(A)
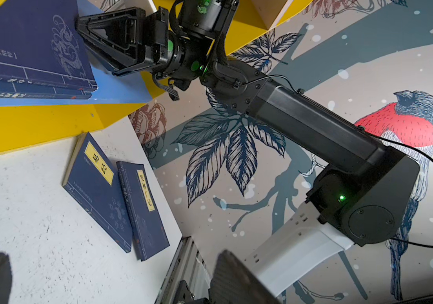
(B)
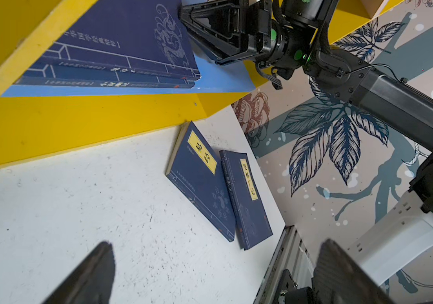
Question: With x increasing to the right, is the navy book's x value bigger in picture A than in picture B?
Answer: no

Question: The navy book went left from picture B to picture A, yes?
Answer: yes

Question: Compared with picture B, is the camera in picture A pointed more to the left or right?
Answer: right

